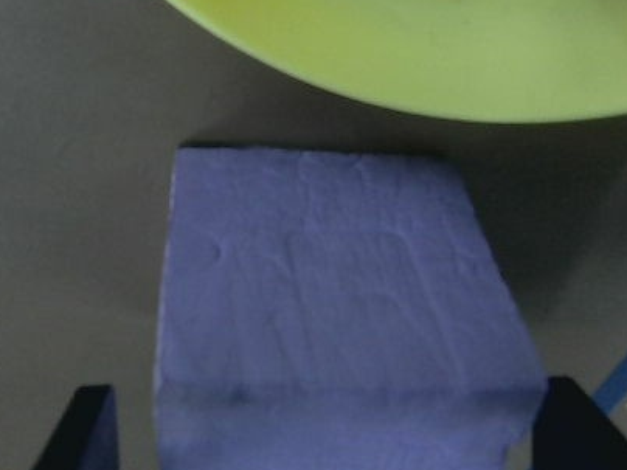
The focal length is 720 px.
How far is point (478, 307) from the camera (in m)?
0.122
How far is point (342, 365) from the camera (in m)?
0.111
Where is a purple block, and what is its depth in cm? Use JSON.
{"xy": [332, 337], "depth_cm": 11.5}
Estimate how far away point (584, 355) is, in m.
0.201
